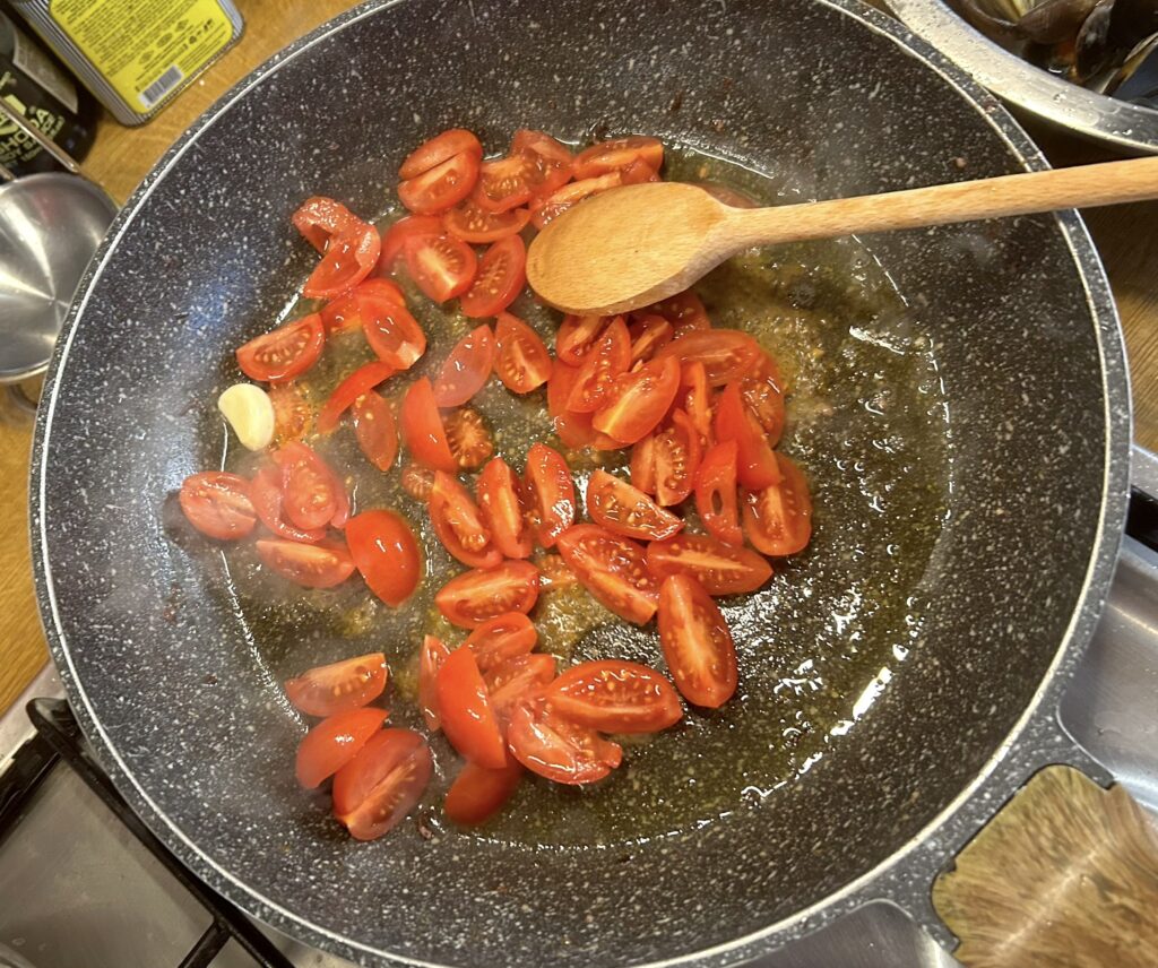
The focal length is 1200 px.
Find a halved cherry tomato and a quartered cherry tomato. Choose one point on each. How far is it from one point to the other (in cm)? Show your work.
Halved cherry tomato: at (615, 697), depth ≈ 33.5 cm
Quartered cherry tomato: at (338, 685), depth ≈ 35.0 cm
Difference across the image ≈ 8.0 cm
Depth difference = 35.0 - 33.5 = 1.5 cm
Total distance = √(difference across the image² + depth difference²) = √(8.0² + 1.5²) = 8.1 cm
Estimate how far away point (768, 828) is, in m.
0.332
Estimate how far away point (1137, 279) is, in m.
0.351
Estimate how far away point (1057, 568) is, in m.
0.315
